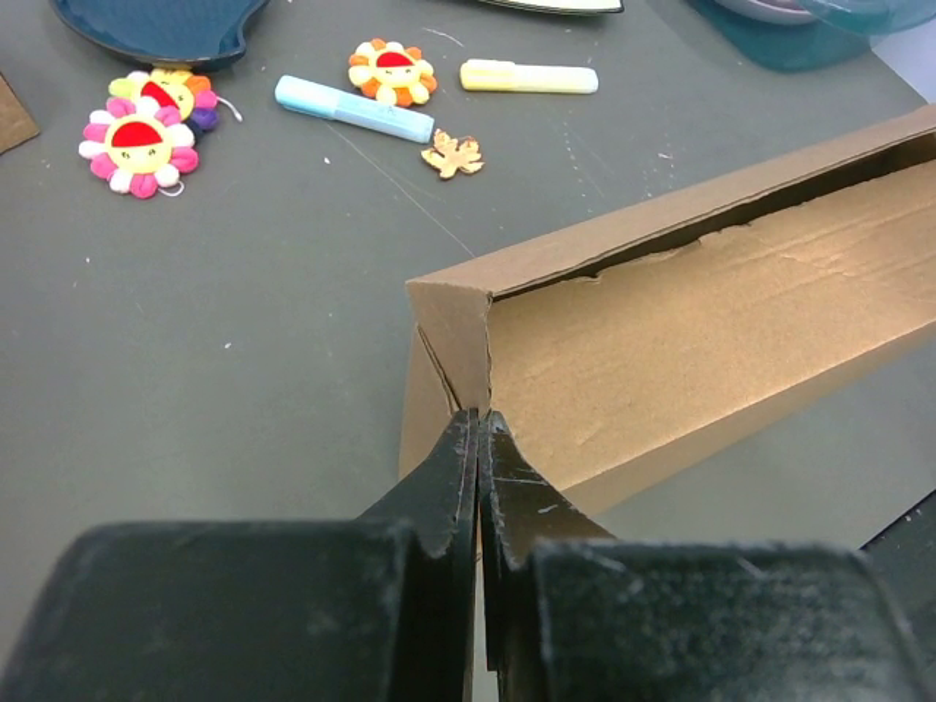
If the robot kept only the right half of the image, would the part of the box at (645, 335) still be visible?
yes
If you pull the box at (645, 335) toward the centre of the photo, on which side of it are you, right or left?
left
